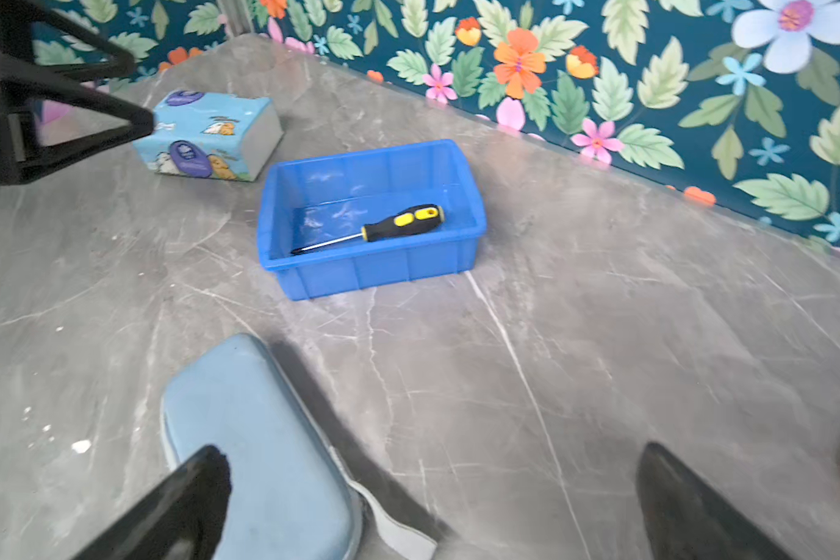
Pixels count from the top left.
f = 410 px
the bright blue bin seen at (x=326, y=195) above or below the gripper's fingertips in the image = above
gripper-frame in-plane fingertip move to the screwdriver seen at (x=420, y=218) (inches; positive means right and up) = [0.1, -3.5]
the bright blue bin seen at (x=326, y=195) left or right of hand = left
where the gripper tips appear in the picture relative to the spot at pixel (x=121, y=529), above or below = above
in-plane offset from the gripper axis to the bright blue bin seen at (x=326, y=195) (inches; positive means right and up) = [-4.1, -3.5]
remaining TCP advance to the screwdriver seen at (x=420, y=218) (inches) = 12.2
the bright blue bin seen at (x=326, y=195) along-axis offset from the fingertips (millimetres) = 366
